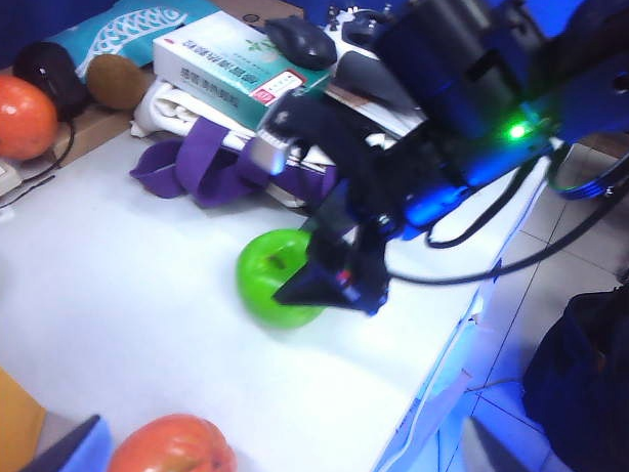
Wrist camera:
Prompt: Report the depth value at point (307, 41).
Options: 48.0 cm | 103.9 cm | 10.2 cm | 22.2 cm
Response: 48.0 cm

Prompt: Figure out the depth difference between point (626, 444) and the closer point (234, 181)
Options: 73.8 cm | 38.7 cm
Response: 38.7 cm

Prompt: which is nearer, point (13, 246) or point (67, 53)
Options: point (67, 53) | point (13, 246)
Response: point (13, 246)

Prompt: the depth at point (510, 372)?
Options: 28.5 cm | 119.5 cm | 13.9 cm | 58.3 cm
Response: 119.5 cm

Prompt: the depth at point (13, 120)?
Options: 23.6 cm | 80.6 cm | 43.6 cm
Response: 43.6 cm

